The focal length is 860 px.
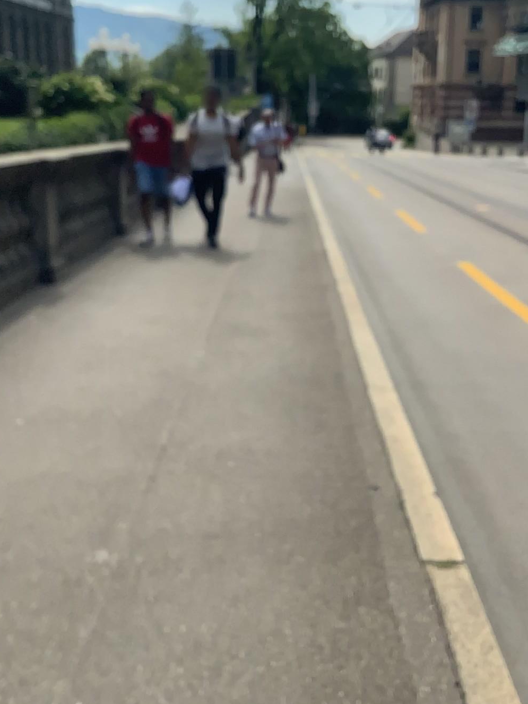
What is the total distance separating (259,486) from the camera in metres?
3.30

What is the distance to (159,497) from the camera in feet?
10.5

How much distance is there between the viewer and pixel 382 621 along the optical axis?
2.48 metres

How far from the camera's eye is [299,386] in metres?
4.42

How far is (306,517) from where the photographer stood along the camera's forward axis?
3.06m

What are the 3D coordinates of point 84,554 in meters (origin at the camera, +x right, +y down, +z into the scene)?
(-0.57, 0.64, 2.81)

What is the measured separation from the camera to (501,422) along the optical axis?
4.24 metres

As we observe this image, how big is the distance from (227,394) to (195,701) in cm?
220

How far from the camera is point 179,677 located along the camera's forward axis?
2245 mm

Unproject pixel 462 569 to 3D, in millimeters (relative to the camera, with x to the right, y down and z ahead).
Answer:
(633, 693, 2791)

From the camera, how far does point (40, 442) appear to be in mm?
3640

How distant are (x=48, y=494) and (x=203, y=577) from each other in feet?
2.65

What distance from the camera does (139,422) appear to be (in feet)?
12.7

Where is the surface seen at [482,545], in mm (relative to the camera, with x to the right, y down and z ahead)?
(775, 687, 3097)
